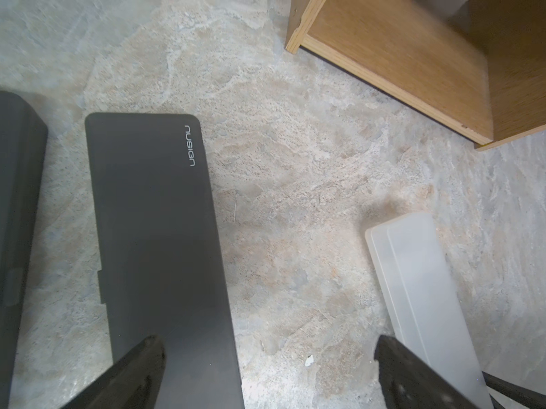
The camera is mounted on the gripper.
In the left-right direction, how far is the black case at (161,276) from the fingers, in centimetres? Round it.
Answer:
Roughly 7 centimetres to the left.
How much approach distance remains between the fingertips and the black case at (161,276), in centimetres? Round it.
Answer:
4 centimetres ahead.
